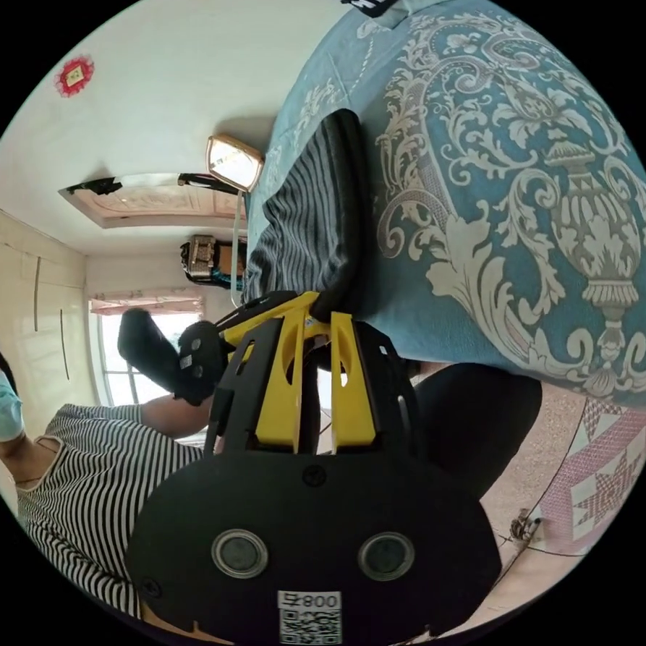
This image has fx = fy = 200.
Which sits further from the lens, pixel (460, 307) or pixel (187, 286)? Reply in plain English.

Pixel (187, 286) is further.

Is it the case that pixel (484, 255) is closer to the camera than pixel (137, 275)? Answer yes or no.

yes

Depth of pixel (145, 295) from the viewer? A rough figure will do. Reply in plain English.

Looks like 2.8 metres.

